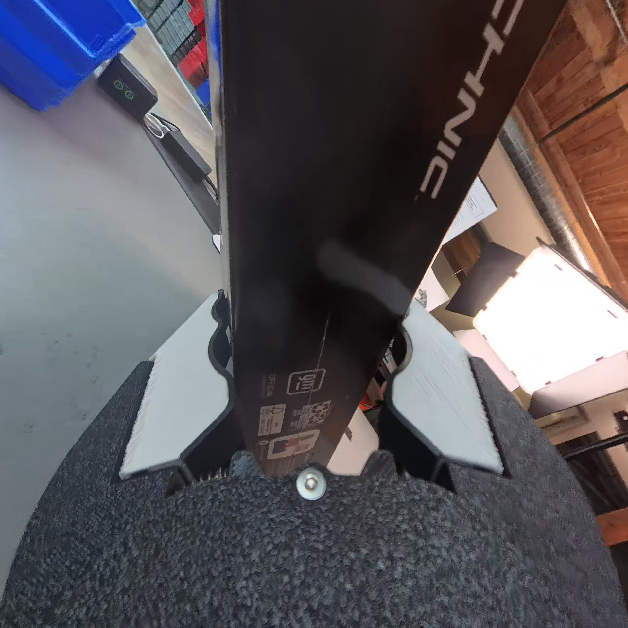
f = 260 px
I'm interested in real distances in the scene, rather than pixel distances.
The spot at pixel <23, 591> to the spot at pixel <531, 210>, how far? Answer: Approximately 4.122 m.
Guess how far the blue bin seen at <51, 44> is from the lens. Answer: Approximately 0.269 m.
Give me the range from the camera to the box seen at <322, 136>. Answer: Approximately 0.062 m.
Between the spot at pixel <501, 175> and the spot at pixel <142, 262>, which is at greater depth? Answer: The spot at pixel <501, 175>.
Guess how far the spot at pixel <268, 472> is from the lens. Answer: Approximately 0.158 m.
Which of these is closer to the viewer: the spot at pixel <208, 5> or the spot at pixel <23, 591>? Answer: The spot at pixel <23, 591>.
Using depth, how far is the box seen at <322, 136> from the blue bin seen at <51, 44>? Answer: Approximately 0.413 m.
